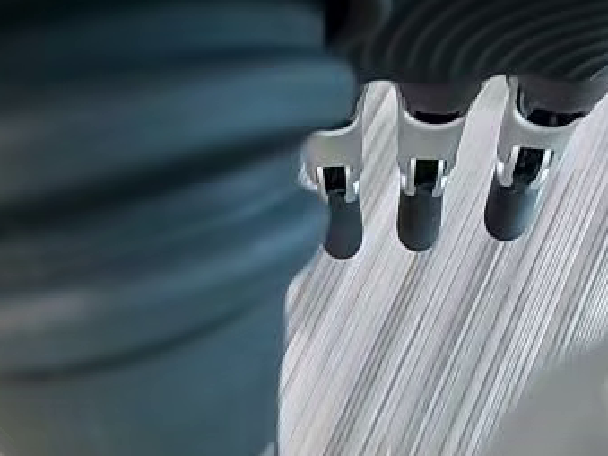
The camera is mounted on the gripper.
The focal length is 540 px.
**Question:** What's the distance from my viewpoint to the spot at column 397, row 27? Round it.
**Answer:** Roughly 7 cm.

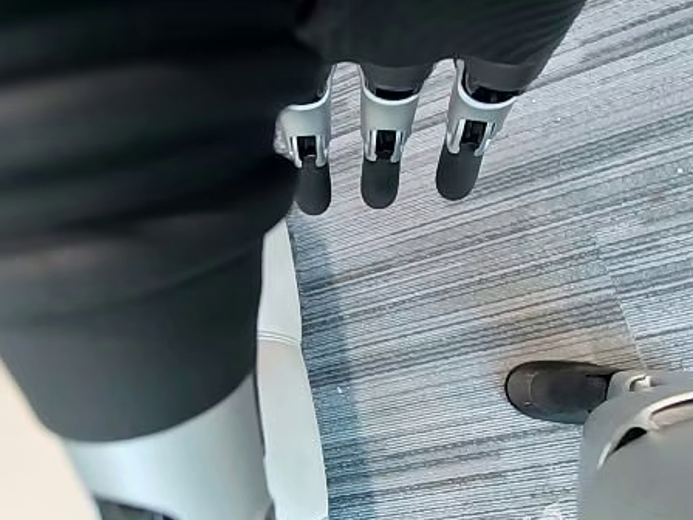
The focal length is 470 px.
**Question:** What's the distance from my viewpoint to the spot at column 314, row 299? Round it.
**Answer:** Roughly 65 cm.

